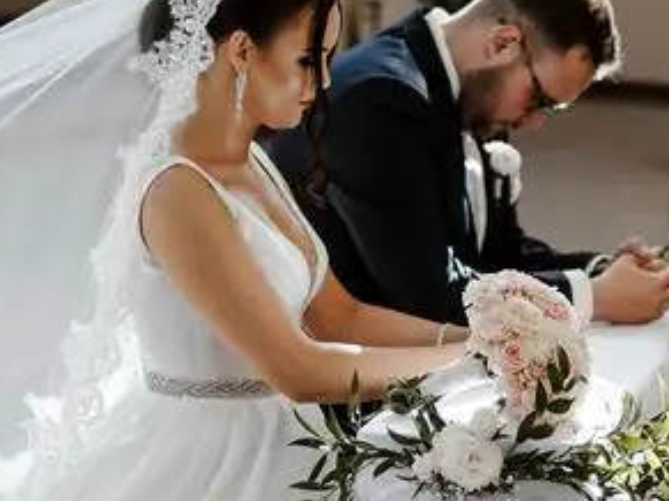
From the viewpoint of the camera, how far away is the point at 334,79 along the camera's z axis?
3954 millimetres

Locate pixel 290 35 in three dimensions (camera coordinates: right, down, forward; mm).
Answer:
(-62, -304, 3394)

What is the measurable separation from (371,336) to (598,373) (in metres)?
0.37

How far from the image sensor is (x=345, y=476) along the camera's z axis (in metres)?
3.07

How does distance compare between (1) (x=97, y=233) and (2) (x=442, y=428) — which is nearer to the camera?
(2) (x=442, y=428)

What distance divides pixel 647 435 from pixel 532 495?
0.63 ft

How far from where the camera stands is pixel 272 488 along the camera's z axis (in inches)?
133

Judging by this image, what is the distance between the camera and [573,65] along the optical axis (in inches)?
153

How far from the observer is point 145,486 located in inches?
135

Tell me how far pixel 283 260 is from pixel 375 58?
54 centimetres

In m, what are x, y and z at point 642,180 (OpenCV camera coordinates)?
(1.69, -0.38, 13.02)

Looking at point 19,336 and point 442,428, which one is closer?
point 442,428

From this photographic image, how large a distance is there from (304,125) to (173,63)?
0.68 m

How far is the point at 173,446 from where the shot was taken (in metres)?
3.44

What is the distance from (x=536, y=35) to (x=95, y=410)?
37.6 inches

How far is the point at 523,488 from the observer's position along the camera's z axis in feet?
10.1

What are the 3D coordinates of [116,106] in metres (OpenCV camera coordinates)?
(-0.33, -0.22, 3.64)

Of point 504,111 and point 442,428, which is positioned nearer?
point 442,428

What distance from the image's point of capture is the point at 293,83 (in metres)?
3.41

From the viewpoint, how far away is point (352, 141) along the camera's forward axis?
12.7 ft

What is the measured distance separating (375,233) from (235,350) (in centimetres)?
58
